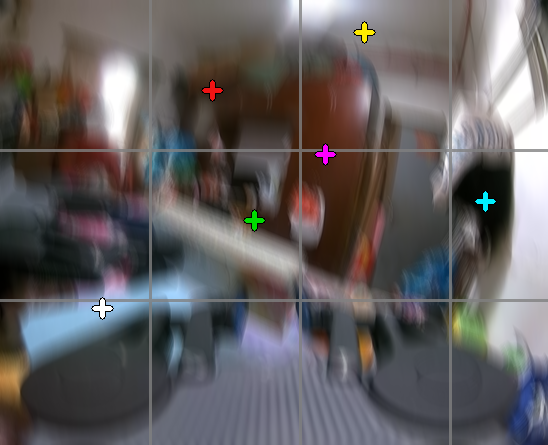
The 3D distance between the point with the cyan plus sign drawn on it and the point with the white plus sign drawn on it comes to 1.43 m.
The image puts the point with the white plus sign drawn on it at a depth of 0.36 m.
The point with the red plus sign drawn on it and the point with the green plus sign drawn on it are 1.90 m apart.
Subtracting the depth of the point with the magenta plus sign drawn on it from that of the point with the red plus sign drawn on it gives 0.64 m.
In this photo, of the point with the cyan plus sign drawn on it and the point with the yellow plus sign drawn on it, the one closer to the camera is the point with the cyan plus sign drawn on it.
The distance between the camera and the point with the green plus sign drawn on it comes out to 2.84 m.
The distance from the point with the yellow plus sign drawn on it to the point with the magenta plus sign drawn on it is 1.71 m.
